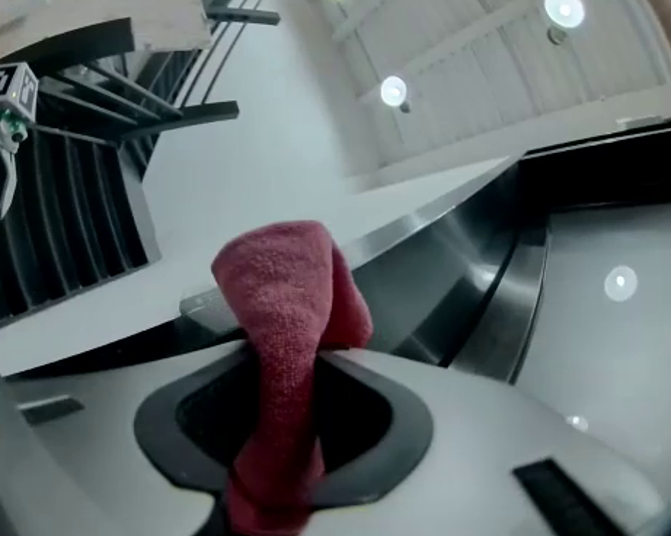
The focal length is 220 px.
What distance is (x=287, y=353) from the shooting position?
0.295ft

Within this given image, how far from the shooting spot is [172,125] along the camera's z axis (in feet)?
4.504

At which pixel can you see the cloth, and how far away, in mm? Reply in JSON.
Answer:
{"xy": [288, 302], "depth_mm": 96}

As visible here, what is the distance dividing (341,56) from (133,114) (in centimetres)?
508.3

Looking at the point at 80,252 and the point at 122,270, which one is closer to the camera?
the point at 80,252

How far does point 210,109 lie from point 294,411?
2404 mm

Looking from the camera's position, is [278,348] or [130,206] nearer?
[278,348]

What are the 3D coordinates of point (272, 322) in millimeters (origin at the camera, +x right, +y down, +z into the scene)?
(-26, 24, 91)

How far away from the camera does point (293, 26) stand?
9.800 ft

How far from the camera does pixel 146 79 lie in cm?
114.4

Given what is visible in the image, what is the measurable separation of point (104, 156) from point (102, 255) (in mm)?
901

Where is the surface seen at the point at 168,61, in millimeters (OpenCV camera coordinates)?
(-1677, -2156, 1231)

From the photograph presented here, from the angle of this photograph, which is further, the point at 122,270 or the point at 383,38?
the point at 383,38

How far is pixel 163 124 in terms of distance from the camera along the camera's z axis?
1288mm

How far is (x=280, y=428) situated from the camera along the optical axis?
0.086m

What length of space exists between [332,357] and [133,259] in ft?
6.751

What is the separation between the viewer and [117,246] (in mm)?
1116

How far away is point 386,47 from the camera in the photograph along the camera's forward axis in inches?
126.54
